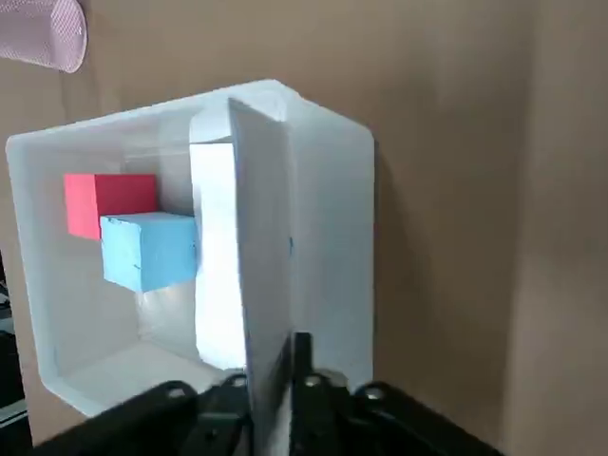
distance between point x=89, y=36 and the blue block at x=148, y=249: 11 inches
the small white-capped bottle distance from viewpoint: Not in this picture
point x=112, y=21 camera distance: 15 inches
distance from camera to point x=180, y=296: 15 inches
